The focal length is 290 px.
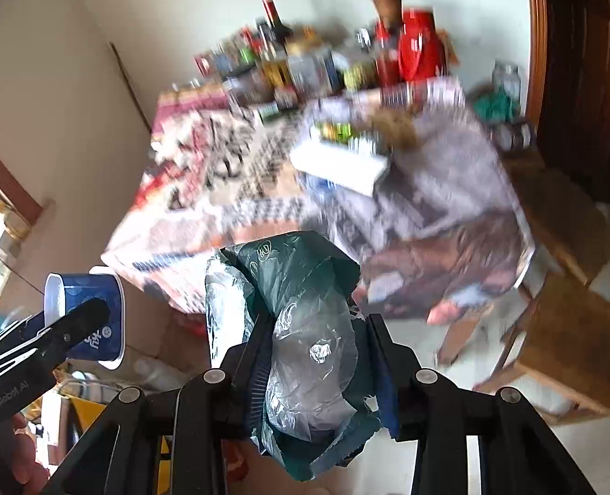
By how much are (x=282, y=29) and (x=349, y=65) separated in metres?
0.212

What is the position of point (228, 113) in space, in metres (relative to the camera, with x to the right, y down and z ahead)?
(-0.189, -0.327, 0.628)

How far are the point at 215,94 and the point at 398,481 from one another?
1.302m

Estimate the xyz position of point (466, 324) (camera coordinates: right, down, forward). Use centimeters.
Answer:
(33.0, 15.7, 50.5)

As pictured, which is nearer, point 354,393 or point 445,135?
point 354,393

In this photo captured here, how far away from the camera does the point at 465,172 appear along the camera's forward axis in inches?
14.07

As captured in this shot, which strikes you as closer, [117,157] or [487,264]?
[487,264]

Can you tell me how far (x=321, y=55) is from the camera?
0.546 metres

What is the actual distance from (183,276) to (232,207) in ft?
0.496

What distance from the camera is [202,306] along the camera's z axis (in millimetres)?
604

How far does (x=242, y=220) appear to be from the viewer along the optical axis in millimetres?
437

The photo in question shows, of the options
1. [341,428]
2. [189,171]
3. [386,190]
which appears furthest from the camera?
[189,171]

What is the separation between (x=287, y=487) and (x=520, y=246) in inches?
40.21

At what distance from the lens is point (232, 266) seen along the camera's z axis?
0.137 m

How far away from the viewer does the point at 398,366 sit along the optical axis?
3.17 inches

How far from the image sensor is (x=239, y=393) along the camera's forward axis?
0.072 m

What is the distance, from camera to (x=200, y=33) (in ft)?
2.488

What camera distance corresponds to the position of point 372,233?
0.345 m

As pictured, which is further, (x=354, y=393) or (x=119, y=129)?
(x=119, y=129)

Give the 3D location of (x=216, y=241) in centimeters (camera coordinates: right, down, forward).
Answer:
(-13.6, -0.9, 42.8)

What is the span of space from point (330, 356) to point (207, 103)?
79.3 centimetres

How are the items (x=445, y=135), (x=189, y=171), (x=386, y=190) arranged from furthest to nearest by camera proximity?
(x=189, y=171) → (x=445, y=135) → (x=386, y=190)

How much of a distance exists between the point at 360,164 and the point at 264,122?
343mm
